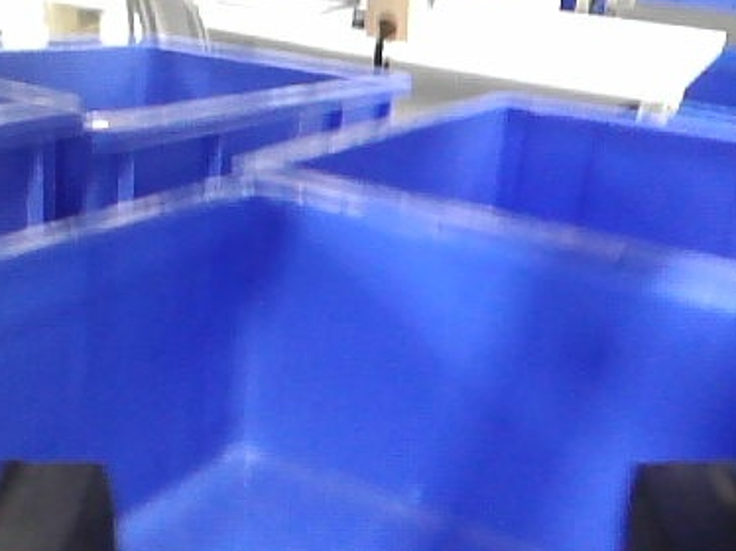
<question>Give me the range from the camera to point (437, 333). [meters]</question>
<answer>0.481</answer>
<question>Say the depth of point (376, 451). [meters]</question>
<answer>0.516</answer>
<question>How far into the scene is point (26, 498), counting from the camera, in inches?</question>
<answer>4.1</answer>
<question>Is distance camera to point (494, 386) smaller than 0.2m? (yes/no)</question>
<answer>no</answer>
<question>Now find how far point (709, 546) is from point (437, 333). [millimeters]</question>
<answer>382</answer>
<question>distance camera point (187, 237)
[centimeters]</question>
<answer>46.7</answer>
